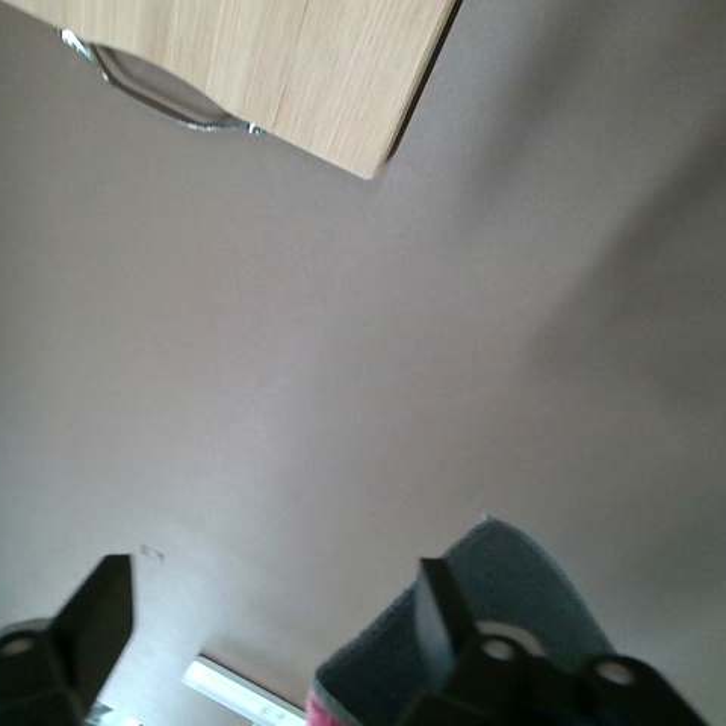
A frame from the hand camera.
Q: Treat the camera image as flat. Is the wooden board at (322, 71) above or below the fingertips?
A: The wooden board at (322, 71) appears above the fingertips in the camera image.
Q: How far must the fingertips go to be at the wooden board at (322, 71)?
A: 0.213 m from the fingertips.
